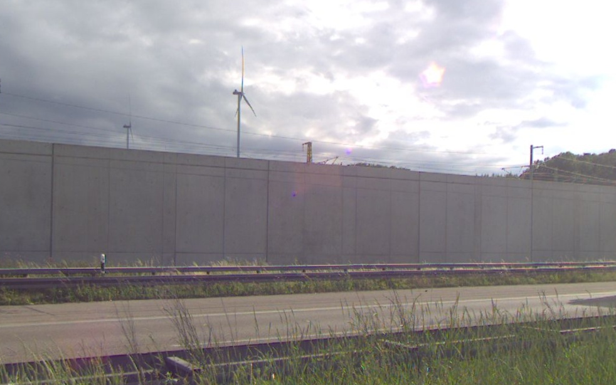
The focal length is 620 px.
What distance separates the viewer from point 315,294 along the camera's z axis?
1891 cm

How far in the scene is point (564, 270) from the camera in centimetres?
3209

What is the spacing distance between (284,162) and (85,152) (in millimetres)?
9680

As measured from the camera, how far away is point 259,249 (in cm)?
2865

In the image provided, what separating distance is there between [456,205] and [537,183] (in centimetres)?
776

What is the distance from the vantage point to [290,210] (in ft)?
97.9

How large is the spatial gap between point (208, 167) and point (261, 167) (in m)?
2.80

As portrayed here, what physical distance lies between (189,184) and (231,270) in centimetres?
704

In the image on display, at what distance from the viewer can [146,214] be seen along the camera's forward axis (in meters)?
25.4

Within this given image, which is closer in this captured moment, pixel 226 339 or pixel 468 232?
pixel 226 339

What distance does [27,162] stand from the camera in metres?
22.5

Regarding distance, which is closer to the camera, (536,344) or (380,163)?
(536,344)

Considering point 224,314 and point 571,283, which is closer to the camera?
point 224,314

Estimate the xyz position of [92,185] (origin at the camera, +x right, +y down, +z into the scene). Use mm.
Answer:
(-8636, -300, 23985)

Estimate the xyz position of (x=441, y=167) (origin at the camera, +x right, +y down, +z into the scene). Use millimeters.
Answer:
(7457, -1295, 36478)

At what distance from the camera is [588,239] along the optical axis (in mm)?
45109

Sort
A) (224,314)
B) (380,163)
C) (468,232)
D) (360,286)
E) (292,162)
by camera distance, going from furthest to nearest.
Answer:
(468,232)
(380,163)
(292,162)
(360,286)
(224,314)

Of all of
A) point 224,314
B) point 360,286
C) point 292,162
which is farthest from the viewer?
point 292,162

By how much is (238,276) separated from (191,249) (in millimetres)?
6191

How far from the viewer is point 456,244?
3694cm

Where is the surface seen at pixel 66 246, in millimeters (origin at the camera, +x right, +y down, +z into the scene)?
(-9492, 2031, 23248)

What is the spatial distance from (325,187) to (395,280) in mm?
7770

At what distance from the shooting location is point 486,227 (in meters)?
38.6
